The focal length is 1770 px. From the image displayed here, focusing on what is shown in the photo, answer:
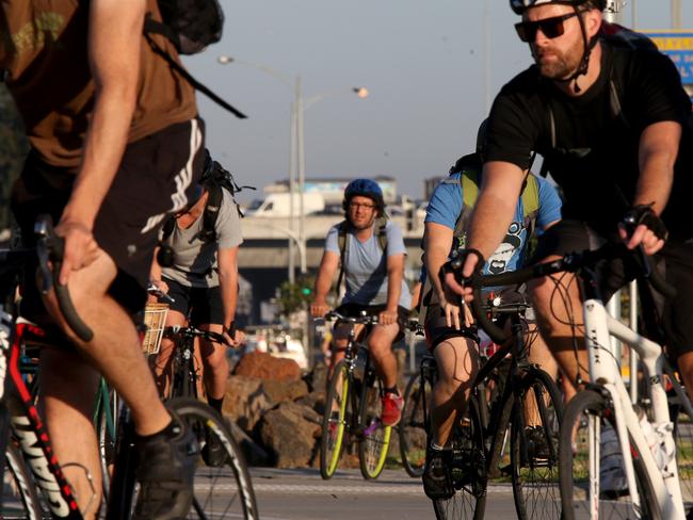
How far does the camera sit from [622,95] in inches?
222

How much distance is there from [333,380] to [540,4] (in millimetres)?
7323

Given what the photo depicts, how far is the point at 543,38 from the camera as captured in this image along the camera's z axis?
5516 mm

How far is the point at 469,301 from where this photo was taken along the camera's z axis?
17.6 ft

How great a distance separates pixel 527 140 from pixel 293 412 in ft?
29.5

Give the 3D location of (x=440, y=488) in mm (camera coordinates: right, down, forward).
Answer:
(401, 973, 7527)

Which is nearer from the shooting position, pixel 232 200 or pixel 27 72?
pixel 27 72

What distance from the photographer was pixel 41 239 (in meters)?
4.09

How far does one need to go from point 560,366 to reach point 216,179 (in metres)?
4.32

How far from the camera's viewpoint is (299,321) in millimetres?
61281

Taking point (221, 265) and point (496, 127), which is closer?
point (496, 127)

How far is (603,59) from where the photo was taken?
560 centimetres

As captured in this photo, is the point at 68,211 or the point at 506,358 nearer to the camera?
the point at 68,211

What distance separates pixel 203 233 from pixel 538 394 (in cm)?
310

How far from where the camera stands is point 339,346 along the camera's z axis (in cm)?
1300

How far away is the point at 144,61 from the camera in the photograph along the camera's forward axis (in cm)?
456

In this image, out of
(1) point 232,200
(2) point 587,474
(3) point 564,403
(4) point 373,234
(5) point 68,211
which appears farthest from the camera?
(4) point 373,234

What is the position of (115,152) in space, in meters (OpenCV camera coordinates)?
(-0.56, -0.26, 4.29)

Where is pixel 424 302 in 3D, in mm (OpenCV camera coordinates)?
(361, 194, 8148)

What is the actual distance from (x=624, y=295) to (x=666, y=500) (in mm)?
29154

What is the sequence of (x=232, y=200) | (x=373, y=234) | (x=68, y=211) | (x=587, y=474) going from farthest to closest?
(x=373, y=234)
(x=232, y=200)
(x=587, y=474)
(x=68, y=211)

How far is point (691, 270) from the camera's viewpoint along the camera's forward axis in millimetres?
5594

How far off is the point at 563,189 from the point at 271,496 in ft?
15.0
